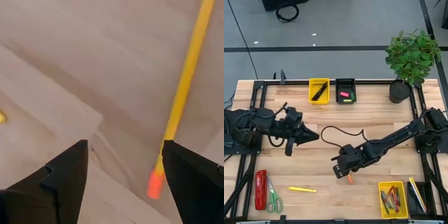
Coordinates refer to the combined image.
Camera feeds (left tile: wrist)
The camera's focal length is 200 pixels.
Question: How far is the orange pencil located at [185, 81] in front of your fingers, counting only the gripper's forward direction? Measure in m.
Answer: about 0.041 metres

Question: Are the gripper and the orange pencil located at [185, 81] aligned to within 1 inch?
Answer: no

